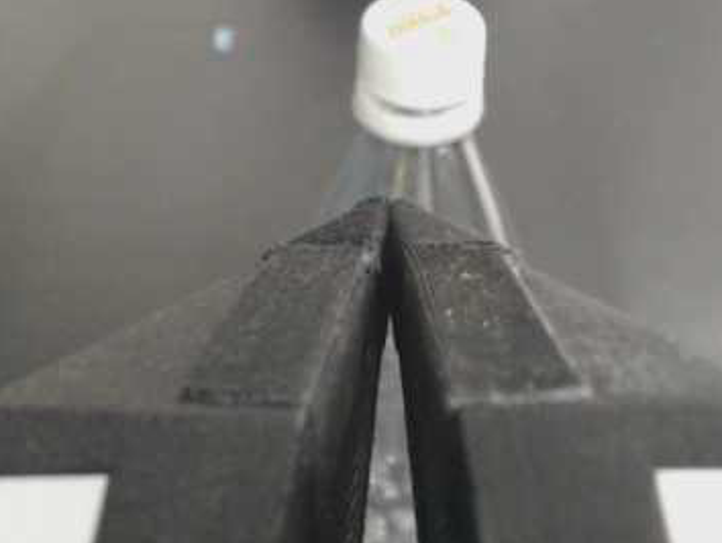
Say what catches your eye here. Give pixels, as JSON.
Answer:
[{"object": "bottle", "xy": [415, 182]}]

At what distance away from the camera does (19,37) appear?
0.59 m

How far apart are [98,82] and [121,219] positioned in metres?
0.10

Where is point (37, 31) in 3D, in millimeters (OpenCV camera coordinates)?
(-148, -110, 592)

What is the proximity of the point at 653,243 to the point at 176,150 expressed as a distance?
0.19 meters

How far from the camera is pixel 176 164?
0.52 metres

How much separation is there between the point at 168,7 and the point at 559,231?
0.763ft

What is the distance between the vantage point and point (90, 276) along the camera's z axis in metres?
0.47

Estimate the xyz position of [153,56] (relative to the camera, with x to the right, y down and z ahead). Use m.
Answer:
(-0.092, -0.096, 0.577)

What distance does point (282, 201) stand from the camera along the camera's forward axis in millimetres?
500

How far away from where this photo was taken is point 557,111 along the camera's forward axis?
0.55 meters

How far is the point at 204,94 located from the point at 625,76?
184mm

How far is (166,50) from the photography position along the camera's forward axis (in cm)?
58.2

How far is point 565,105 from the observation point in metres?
0.55

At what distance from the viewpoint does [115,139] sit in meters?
0.53
